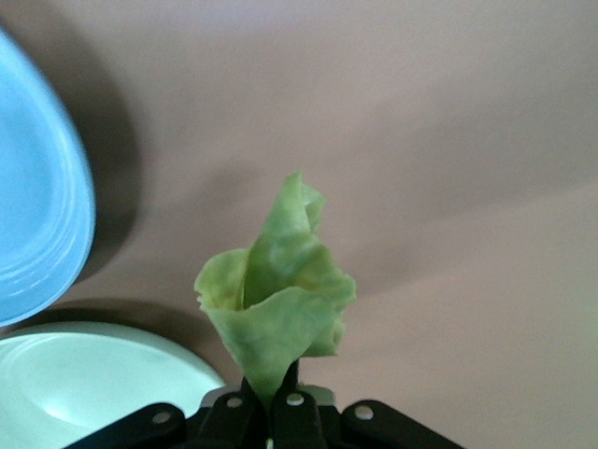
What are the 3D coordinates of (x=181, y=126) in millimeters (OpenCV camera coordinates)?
(-58, -48, 202)

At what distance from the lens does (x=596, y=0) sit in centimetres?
17.9

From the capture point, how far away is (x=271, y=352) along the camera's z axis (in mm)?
132

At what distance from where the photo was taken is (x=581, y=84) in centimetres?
20.0

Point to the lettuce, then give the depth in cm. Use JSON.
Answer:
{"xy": [276, 303], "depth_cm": 13.0}

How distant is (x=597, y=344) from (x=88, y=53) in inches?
14.91

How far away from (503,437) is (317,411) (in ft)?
1.116

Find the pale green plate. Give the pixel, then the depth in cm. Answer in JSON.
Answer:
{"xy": [53, 394], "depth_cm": 29.5}

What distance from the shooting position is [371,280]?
10.29 inches

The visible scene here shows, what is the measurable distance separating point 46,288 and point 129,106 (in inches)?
4.26

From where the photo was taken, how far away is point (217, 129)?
0.204m

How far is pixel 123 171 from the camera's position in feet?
0.698

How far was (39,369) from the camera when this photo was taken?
278mm

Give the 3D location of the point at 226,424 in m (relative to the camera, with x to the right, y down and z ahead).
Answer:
(-0.018, 0.051, 0.107)

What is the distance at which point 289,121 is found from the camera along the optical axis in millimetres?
204

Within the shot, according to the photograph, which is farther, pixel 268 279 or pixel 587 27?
pixel 587 27

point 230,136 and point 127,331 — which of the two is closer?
point 230,136

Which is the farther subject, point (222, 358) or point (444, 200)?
point (222, 358)

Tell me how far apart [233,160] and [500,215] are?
156 millimetres
